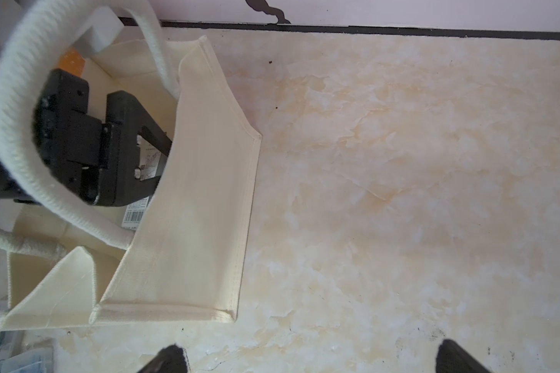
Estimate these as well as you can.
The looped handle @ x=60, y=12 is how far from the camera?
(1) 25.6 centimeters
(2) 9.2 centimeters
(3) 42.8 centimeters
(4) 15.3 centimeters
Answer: 2
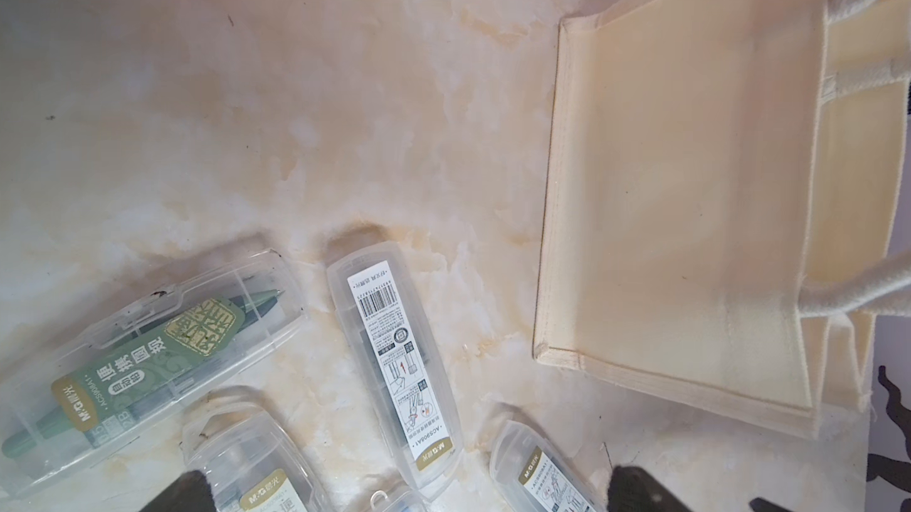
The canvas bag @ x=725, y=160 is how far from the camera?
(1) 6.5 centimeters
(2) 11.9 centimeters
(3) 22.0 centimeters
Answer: 3
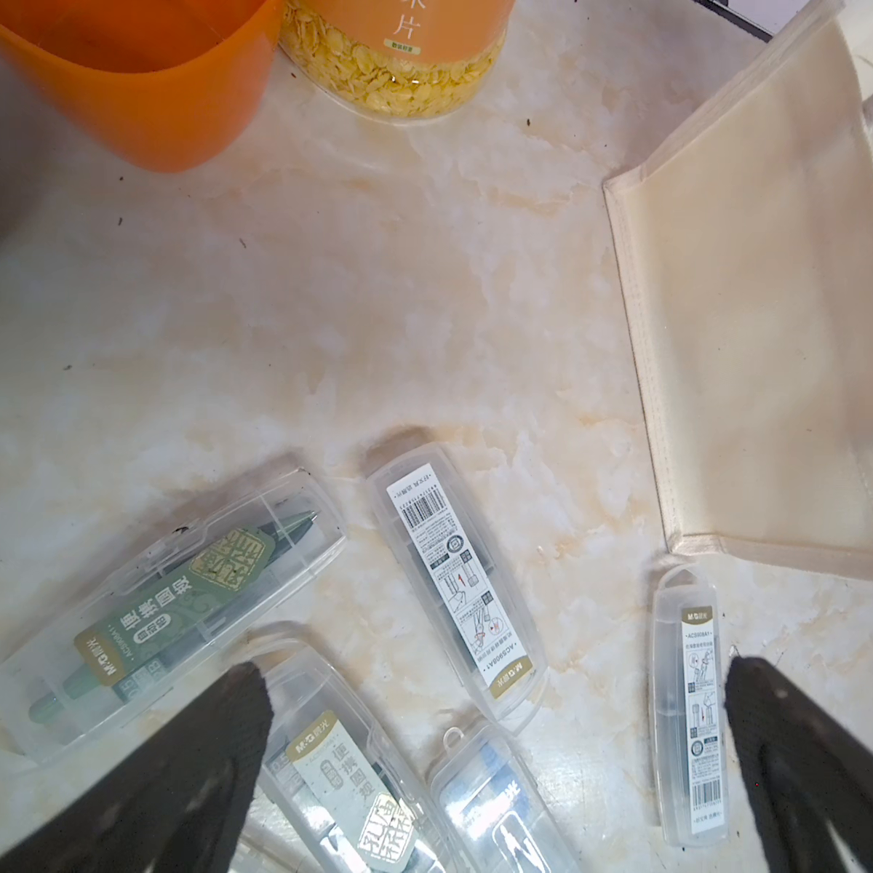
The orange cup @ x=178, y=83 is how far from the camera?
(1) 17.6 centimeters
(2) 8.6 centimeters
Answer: 1
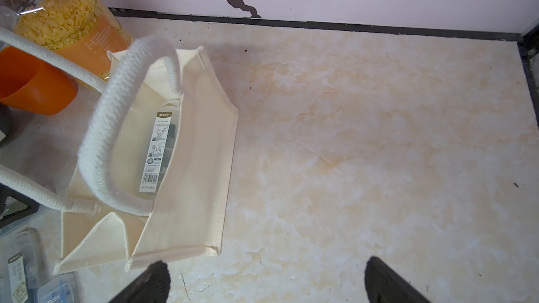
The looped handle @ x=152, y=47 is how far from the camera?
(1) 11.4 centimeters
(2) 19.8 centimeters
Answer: 1
